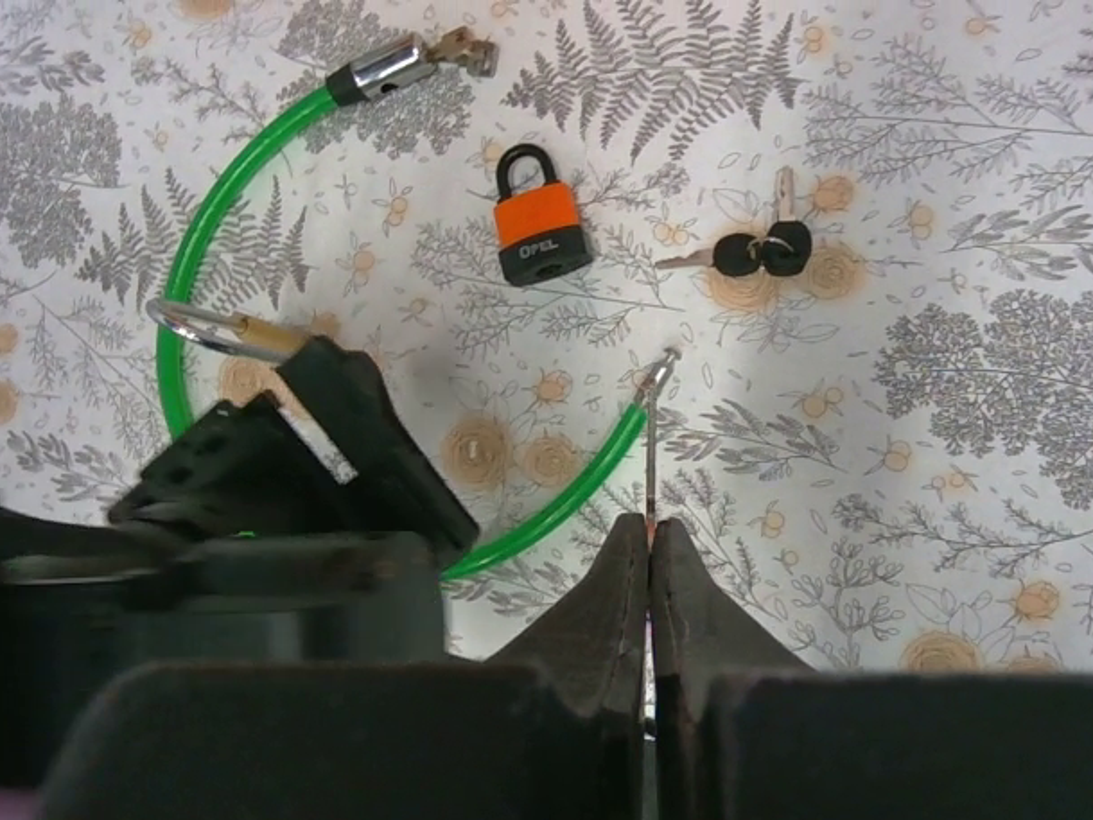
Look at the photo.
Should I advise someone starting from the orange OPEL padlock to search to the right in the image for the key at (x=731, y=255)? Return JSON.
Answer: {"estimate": "yes"}
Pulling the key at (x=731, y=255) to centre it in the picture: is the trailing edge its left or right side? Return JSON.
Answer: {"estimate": "right"}
